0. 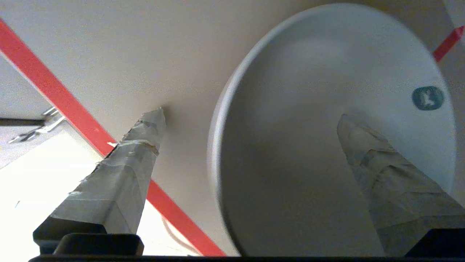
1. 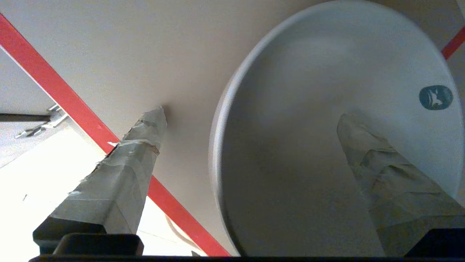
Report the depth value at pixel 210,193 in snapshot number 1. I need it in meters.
0.136 m
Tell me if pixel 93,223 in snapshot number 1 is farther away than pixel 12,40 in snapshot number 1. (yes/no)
No
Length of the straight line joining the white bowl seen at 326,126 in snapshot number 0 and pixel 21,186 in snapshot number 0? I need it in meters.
0.644 m
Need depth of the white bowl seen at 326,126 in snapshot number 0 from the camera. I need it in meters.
0.132 m
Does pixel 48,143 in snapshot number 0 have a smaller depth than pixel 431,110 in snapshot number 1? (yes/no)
No
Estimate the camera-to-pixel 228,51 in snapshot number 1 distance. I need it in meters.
0.127 m
